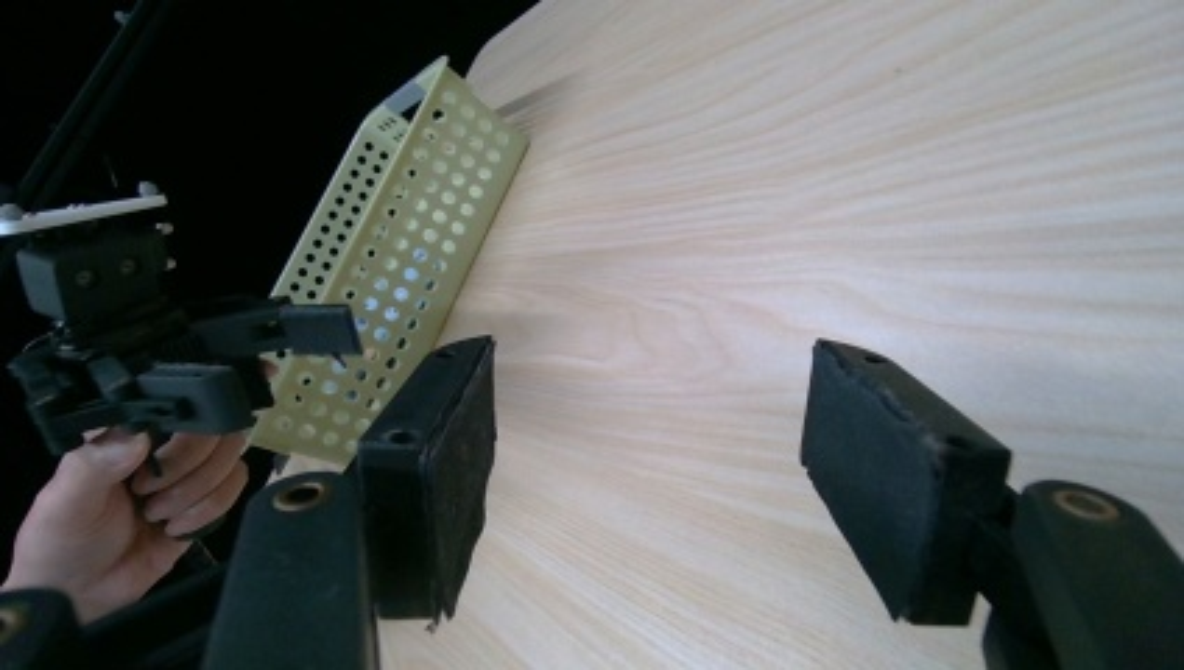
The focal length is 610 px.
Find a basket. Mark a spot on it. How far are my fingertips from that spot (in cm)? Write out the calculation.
Where the fingertips would meet: at (639, 370), depth ≈ 11.2 cm
Basket: at (406, 235), depth ≈ 40.6 cm
Forward = object depth - fingertip depth = 40.6 - 11.2 = 29.4 cm
Right of the fingertips ≈ -13.2 cm
Down from the fingertips ≈ -7.3 cm
Distance = sqrt(forward^2 + right^2 + down^2) = sqrt(29.4^2 + (-13.2)^2 + (-7.3)^2) = 33.0 cm
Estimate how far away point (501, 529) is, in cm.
27.8
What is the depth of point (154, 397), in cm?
21.1
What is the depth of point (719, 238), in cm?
24.9
